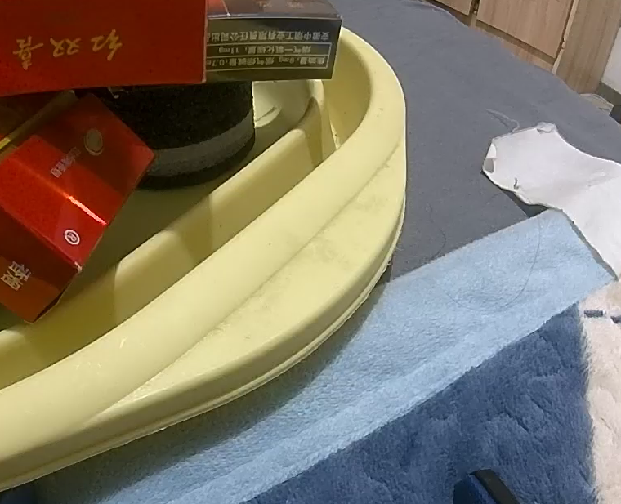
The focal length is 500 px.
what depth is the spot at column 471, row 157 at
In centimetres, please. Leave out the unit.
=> 20
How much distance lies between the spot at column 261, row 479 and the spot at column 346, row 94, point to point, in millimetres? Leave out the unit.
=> 136
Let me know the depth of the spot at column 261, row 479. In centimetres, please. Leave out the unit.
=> 10
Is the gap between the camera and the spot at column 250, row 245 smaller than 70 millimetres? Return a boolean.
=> False
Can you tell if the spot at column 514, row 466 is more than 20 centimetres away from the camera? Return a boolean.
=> False
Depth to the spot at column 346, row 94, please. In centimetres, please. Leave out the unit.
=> 18
